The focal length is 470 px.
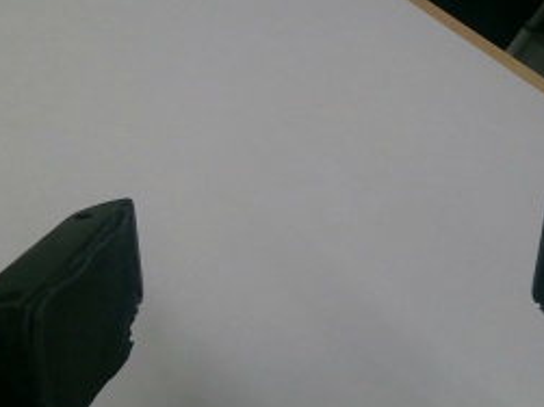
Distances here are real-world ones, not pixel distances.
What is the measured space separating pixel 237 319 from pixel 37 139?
10.2 centimetres

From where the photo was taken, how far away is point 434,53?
0.356 meters

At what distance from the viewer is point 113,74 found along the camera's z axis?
0.220 m

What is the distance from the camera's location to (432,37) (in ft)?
1.227

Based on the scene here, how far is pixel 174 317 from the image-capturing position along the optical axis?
15.2cm

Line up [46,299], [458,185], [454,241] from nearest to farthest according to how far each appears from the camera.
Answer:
[46,299], [454,241], [458,185]

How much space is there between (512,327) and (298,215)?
10.1cm

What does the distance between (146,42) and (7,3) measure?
6.6 cm

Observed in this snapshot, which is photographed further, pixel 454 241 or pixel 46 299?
pixel 454 241

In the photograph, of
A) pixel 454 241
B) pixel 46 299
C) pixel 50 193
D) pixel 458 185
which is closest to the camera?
pixel 46 299

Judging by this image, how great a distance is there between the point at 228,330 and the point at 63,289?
94 mm

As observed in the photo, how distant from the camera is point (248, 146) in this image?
217mm

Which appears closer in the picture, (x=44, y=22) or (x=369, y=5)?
(x=44, y=22)

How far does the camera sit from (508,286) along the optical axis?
0.209 metres

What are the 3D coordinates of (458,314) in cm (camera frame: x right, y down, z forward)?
(7.6, 4.5, 18.9)

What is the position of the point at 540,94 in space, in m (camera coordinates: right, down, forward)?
(0.220, -0.090, 0.370)

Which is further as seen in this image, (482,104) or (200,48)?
(482,104)

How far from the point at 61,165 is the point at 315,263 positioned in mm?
102

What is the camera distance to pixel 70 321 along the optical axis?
0.225ft

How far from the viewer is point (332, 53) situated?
0.303 meters

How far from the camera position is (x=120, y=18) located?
9.91 inches

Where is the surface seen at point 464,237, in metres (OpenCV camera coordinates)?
(0.093, 0.016, 0.222)

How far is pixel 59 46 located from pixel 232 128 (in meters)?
0.089
